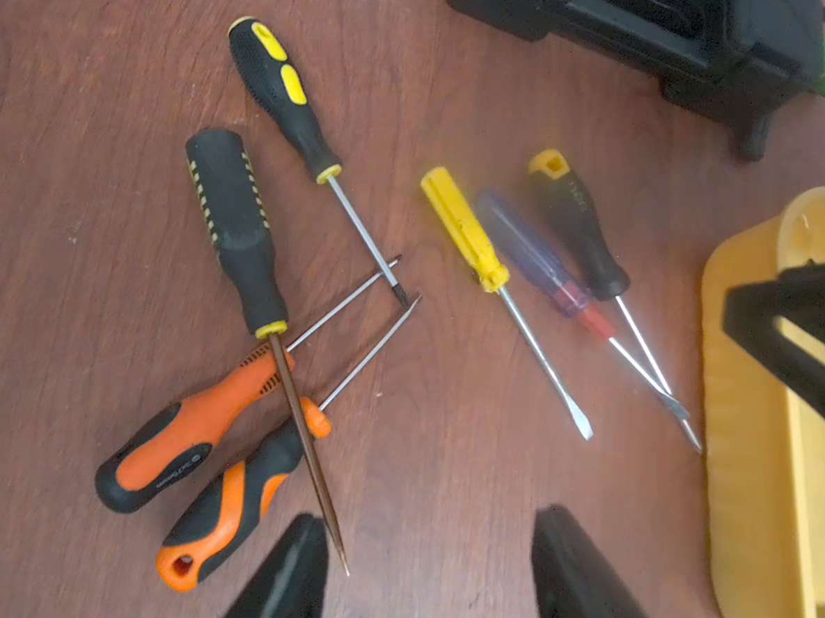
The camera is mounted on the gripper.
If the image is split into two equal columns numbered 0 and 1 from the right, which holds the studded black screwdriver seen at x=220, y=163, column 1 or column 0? column 1
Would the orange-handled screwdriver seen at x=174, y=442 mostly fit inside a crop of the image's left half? yes
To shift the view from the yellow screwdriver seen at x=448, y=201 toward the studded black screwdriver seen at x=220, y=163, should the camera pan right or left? left
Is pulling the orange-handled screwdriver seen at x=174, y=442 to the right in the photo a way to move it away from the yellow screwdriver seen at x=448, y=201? no
